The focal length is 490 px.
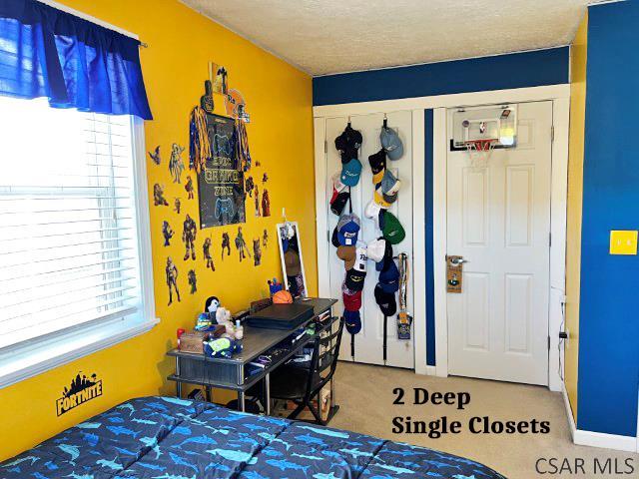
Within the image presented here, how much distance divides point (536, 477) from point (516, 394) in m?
1.14

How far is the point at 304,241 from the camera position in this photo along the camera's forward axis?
4.09m

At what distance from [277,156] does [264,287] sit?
98 cm

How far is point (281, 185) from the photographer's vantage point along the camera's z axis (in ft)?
12.1

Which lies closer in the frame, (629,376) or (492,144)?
(629,376)

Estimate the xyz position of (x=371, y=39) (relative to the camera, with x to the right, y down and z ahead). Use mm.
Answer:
(347, -1326, 3244)

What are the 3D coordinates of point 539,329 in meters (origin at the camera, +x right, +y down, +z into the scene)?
(1.69, 0.69, 3.76)

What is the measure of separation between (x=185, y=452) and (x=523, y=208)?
3.00 meters

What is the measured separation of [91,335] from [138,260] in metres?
0.38

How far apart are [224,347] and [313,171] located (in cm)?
233

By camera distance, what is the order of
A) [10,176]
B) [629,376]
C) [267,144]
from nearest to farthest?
[10,176], [629,376], [267,144]

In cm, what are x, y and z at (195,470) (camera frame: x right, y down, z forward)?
(-41, 76, 161)

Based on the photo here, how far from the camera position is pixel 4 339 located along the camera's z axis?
5.69 ft

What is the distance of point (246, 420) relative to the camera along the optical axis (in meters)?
1.97

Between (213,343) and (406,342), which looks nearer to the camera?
(213,343)

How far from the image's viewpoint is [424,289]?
159 inches

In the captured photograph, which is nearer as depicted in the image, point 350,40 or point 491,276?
point 350,40

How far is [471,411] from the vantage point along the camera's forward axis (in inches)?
133

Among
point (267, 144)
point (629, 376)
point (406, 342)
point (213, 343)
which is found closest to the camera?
point (213, 343)

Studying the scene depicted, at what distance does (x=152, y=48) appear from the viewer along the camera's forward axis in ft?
7.69

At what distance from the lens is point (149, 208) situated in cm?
232

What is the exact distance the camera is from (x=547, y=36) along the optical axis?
3291mm

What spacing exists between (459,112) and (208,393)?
2772 mm
